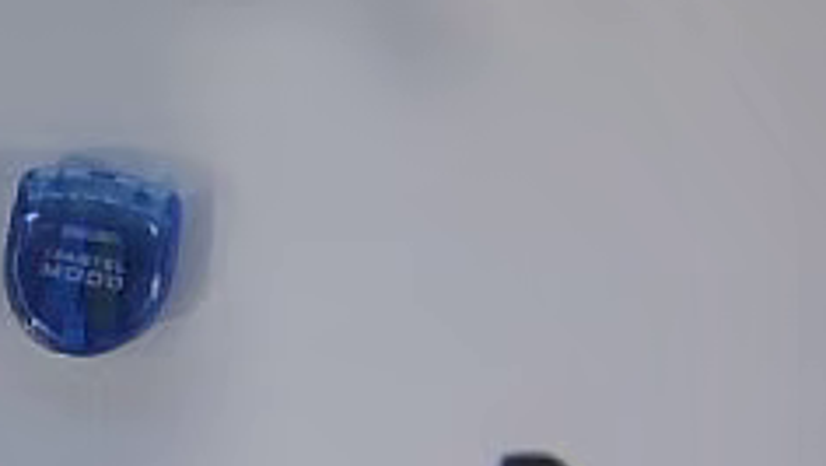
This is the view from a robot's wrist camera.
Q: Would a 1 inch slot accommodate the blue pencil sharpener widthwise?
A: No.
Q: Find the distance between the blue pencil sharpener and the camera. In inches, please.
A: 14.6 inches.
